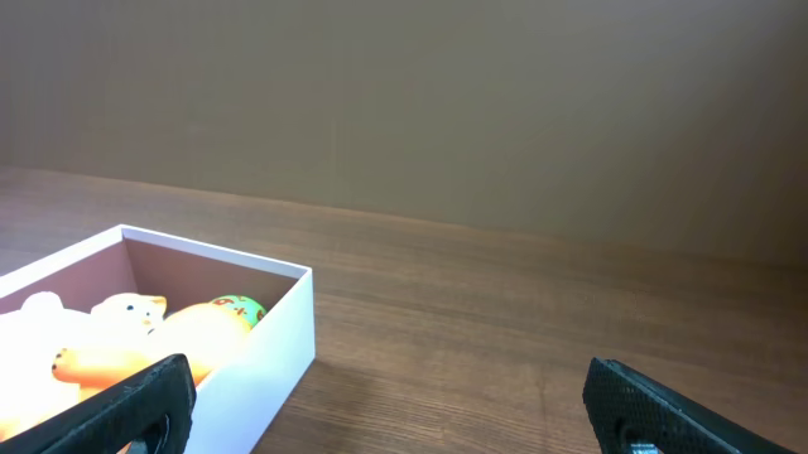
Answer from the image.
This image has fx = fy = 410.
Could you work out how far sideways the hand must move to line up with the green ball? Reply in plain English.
12.4 centimetres left or so.
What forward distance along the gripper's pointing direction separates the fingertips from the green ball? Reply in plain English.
Estimated 19.2 centimetres.
